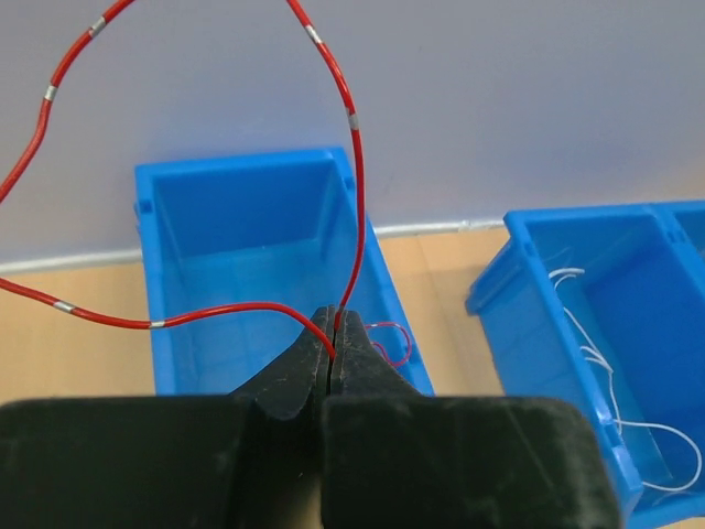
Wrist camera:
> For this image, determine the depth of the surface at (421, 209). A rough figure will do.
The photo places the surface at (421, 209) at a depth of 43 centimeters.
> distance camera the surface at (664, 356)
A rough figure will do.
The camera sees the surface at (664, 356) at a depth of 37 centimeters.
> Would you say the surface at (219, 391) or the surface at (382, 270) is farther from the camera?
Out of the surface at (219, 391) and the surface at (382, 270), the one further from the camera is the surface at (219, 391).
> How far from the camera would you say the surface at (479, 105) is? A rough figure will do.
The camera is separated from the surface at (479, 105) by 32 centimeters.
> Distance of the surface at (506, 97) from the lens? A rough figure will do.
From where the picture was taken, the surface at (506, 97) is about 32 centimeters away.
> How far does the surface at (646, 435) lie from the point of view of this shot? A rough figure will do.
The surface at (646, 435) has a depth from the camera of 38 centimeters.
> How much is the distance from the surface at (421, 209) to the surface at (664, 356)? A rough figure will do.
In the real scene, the surface at (421, 209) and the surface at (664, 356) are separated by 25 centimeters, point to point.
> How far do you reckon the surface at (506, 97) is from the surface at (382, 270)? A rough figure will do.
From the surface at (506, 97) to the surface at (382, 270) it is 16 centimeters.
